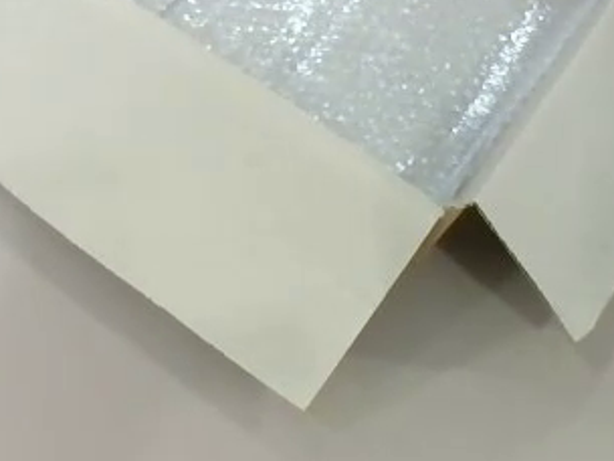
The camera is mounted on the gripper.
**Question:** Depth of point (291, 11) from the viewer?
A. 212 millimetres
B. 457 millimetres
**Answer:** B

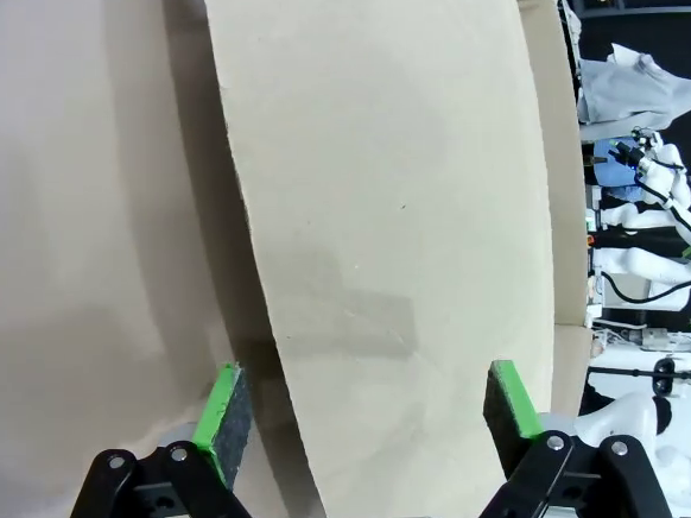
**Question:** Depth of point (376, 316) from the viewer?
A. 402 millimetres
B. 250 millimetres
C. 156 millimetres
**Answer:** C

